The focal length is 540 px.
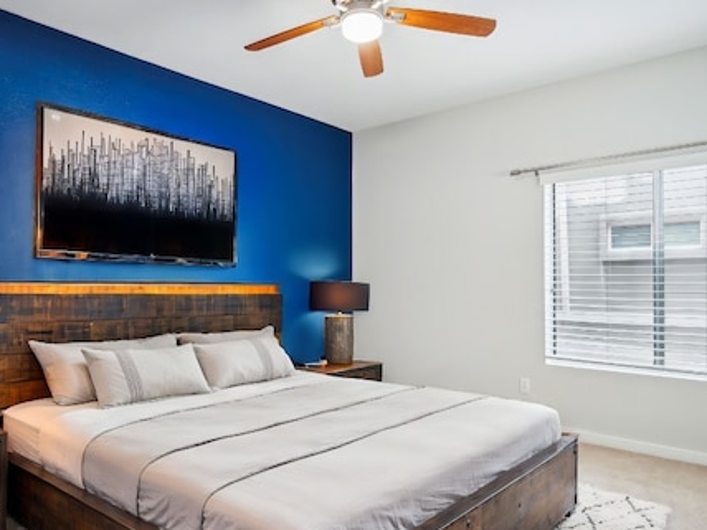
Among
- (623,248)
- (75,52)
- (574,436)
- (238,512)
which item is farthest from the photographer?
(623,248)

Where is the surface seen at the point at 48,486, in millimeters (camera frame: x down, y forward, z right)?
(983, 2335, -1352)

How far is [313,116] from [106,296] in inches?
100

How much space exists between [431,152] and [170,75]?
2.31 meters

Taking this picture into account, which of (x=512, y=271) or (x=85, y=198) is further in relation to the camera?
(x=512, y=271)

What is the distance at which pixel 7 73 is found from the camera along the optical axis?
3097 mm

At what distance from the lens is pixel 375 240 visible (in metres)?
5.34

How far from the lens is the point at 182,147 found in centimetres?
395

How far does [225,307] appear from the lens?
13.6ft

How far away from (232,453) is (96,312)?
1862 millimetres

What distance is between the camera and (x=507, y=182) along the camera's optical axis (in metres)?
4.51

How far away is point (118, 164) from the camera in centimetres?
358

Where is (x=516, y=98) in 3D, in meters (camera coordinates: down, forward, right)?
(-1.36, 4.46, 1.33)

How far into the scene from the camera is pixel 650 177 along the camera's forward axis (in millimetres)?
3940

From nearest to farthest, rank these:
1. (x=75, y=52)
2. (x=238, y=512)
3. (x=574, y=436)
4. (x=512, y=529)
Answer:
(x=238, y=512)
(x=512, y=529)
(x=574, y=436)
(x=75, y=52)

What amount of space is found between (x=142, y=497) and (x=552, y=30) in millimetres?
3356

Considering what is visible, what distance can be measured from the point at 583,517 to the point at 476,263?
2318mm

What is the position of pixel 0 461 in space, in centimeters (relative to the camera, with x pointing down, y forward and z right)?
(93, 248, -166)

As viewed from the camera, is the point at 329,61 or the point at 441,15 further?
the point at 329,61

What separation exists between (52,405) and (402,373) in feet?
10.1

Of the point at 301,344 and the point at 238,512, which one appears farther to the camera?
the point at 301,344

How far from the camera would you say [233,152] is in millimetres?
4318

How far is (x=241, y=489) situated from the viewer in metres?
1.68
